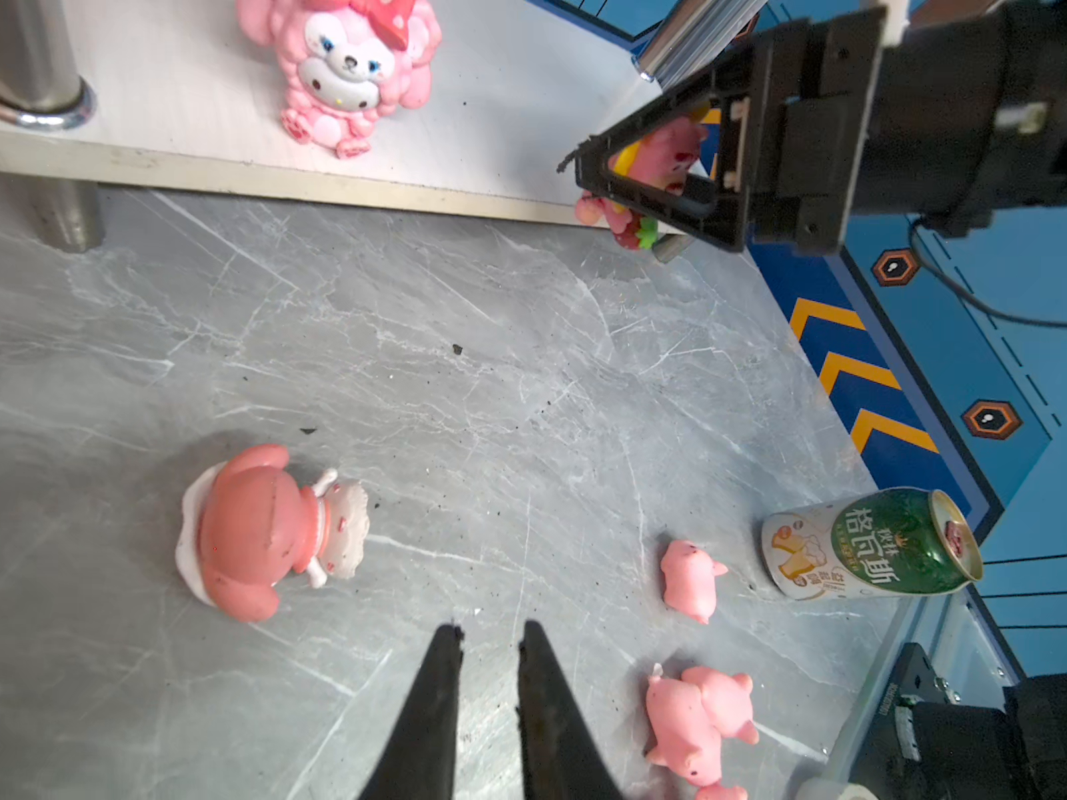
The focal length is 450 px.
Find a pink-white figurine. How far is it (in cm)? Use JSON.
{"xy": [690, 743], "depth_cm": 23.0}
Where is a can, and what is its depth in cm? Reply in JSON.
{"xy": [890, 543], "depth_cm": 29.2}
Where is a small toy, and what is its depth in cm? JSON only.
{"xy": [259, 529], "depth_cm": 15.7}
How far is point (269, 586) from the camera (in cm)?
16.3
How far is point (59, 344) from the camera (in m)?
0.176
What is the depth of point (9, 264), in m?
0.176
